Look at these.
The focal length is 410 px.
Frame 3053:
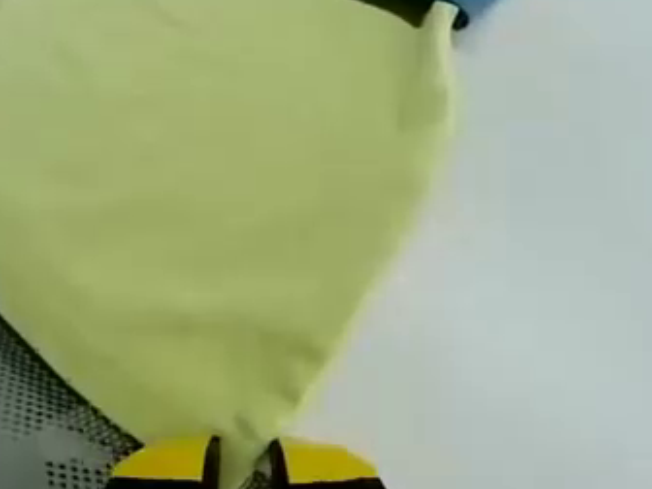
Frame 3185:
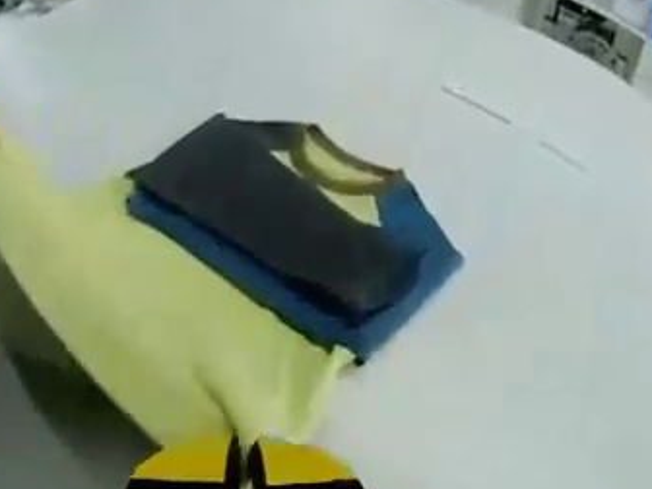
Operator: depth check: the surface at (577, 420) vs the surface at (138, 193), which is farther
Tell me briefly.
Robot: The surface at (138, 193) sits farther back.
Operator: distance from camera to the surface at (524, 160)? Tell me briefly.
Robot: 50.3cm.
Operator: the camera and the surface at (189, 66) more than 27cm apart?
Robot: Yes.
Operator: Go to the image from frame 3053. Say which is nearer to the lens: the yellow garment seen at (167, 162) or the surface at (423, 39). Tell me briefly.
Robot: The yellow garment seen at (167, 162) is nearer.
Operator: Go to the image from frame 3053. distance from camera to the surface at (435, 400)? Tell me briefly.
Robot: The surface at (435, 400) sits about 12.6cm away.
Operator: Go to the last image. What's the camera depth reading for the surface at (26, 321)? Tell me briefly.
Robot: 29.0cm.
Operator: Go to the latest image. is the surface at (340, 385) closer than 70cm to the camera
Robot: Yes.
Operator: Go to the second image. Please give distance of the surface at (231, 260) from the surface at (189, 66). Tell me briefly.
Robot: Roughly 43.7cm.
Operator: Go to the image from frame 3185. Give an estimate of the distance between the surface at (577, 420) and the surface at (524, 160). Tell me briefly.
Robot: 34.3cm
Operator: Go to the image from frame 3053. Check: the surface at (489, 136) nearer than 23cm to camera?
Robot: Yes.
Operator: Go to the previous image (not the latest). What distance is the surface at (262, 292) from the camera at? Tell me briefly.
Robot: 13.3cm, roughly.
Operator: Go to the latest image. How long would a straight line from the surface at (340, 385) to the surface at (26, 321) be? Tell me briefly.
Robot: They're about 27.8cm apart.
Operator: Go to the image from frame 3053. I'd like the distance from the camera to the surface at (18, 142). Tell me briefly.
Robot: About 14.9cm from the camera.
